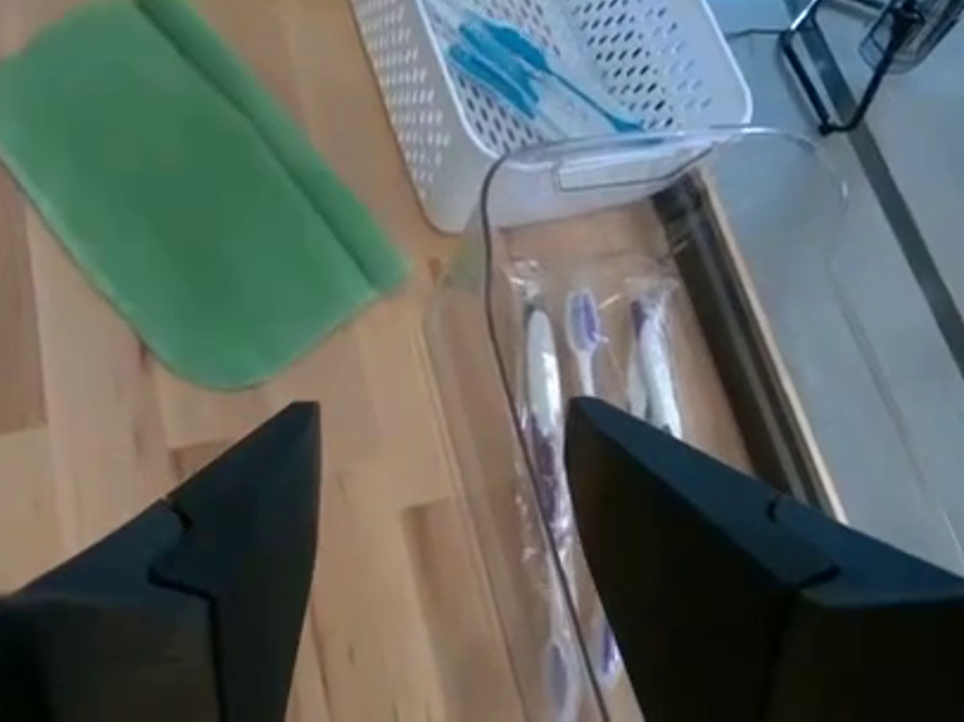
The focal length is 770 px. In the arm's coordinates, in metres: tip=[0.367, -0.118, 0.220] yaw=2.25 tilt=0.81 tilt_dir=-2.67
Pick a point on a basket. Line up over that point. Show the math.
Basket: at (561, 10)
Spot straight below the gripper: (292, 569)
Offset right in the picture ≈ 0.140 m
Offset up in the picture ≈ 0.307 m
Picture right, in the arm's axes = (cos(yaw), sin(yaw)) = (cos(2.25), sin(2.25)) = (-0.628, 0.778)
Picture up, in the arm's axes = (-sin(yaw), cos(yaw)) = (-0.778, -0.628)
Move = offset right · picture right + offset up · picture up = 0.140 · (-0.628, 0.778) + 0.307 · (-0.778, -0.628) = (-0.327, -0.084) m
Target = tip + move = (0.367, -0.118) + (-0.327, -0.084) = (0.040, -0.202) m
Length of the move = √((-0.327)² + (-0.084)²) = 0.338 m
Already lined up (within 0.02 m)? 0.338 ≥ 0.02, so no
